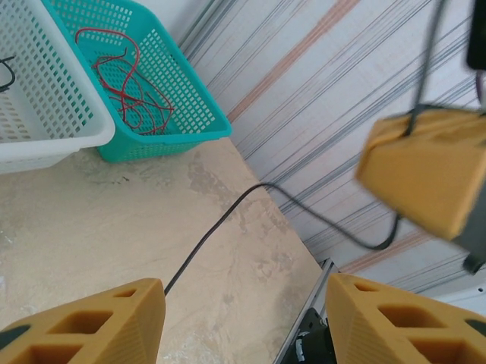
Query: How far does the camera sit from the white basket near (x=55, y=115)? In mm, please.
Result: 395 mm
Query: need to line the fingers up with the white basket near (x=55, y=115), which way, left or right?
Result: left
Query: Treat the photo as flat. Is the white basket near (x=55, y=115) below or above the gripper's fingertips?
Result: above
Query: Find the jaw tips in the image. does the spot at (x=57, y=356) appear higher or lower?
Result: lower
